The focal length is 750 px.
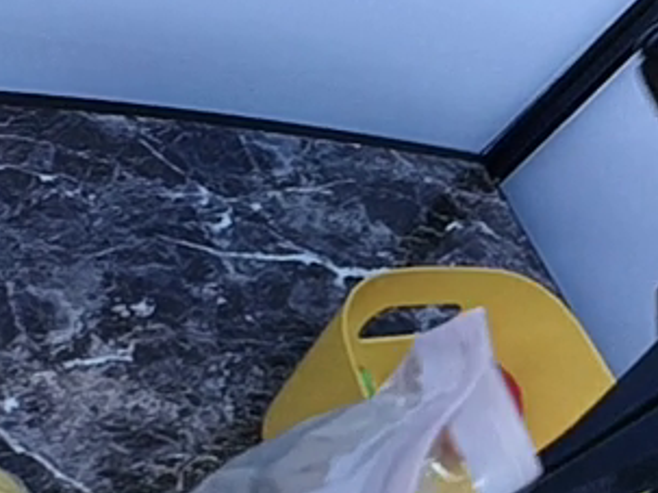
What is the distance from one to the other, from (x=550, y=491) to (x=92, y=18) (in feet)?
1.512

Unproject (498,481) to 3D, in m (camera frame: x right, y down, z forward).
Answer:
(0.037, 0.052, 0.156)

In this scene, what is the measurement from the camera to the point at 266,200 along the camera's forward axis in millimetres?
564

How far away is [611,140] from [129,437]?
1.960 ft

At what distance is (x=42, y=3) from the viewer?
468 mm

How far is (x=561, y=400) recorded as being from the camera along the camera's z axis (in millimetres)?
480

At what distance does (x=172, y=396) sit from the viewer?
1.350 ft

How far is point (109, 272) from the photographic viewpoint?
0.441 m

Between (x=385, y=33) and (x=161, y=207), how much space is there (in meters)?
0.262

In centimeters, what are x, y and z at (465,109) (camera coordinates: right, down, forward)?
(14.3, -14.6, 77.4)

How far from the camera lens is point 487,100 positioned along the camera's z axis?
0.776 m

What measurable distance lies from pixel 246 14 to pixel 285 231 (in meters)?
0.170

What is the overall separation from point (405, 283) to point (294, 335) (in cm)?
11.4

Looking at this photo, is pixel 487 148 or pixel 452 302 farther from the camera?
pixel 487 148

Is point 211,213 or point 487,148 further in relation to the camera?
point 487,148

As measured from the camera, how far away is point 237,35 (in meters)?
0.568

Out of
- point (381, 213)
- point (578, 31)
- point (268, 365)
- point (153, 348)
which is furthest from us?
point (578, 31)

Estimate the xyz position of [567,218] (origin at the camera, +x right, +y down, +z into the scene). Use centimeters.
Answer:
(26.3, -3.4, 79.5)

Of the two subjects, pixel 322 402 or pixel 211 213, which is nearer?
pixel 322 402

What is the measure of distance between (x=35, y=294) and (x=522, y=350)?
0.317m

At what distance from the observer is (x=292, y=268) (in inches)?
20.97

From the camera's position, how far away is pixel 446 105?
2.474 feet

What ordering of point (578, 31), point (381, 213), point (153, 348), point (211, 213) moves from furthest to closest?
point (578, 31)
point (381, 213)
point (211, 213)
point (153, 348)
